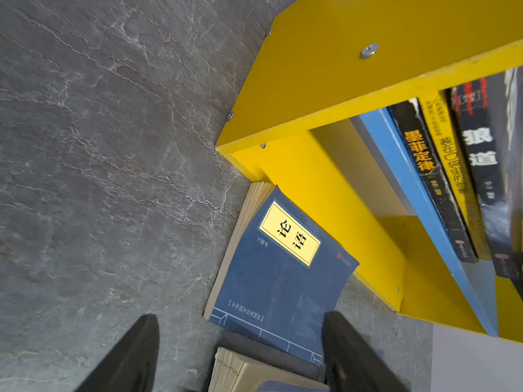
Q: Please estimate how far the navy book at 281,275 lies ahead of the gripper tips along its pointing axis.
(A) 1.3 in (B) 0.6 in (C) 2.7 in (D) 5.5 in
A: D
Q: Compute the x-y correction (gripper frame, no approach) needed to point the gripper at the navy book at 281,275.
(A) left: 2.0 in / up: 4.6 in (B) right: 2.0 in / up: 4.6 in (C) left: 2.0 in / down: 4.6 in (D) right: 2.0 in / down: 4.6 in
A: D
